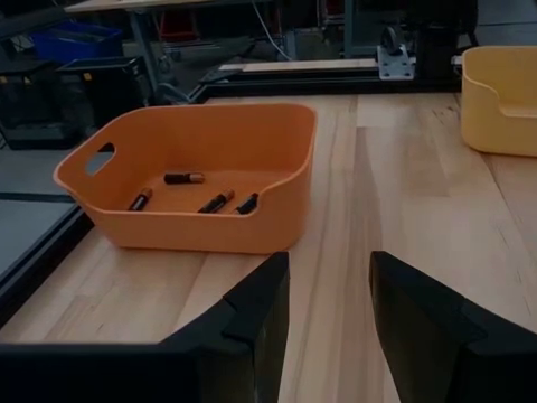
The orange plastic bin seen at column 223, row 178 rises 7 cm from the work surface.
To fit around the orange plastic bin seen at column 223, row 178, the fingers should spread 20 cm.
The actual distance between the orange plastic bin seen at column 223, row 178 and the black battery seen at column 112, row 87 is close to 212 cm.
